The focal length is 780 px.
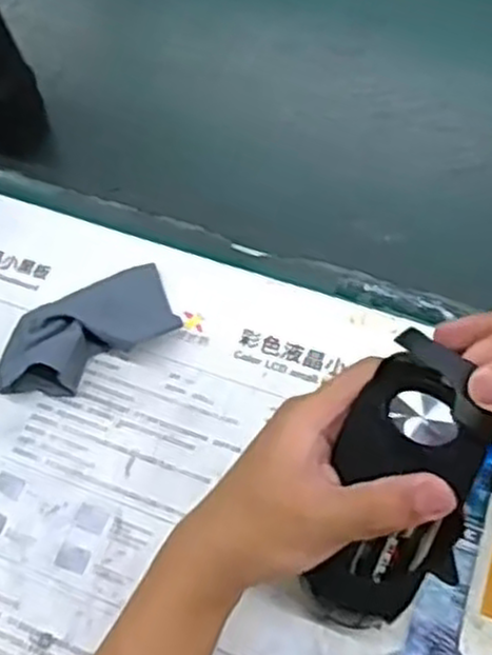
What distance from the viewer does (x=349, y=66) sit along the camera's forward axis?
2.533ft

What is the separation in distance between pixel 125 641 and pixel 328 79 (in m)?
0.559

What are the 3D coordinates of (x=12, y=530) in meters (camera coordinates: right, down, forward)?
(-0.148, 0.125, 0.500)

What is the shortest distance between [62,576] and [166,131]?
0.398 metres

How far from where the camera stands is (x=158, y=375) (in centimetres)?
54.2

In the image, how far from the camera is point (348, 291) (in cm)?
56.5

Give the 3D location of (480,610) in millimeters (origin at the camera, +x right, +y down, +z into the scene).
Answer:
(135, 160, 469)

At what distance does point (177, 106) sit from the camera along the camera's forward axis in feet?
2.371

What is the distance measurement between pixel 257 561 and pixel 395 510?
75 mm

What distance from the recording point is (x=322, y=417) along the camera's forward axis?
15.55 inches

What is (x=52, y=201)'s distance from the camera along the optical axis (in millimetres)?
602

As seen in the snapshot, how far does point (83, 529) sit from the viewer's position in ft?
1.638

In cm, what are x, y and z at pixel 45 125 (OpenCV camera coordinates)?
(-17.4, -17.6, 65.4)

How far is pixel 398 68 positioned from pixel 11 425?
0.538m

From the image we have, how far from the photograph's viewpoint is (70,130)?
66.9 centimetres

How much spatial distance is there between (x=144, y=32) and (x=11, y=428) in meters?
0.455

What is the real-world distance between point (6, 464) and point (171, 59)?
0.443 meters

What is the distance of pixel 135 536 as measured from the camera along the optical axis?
0.501 meters
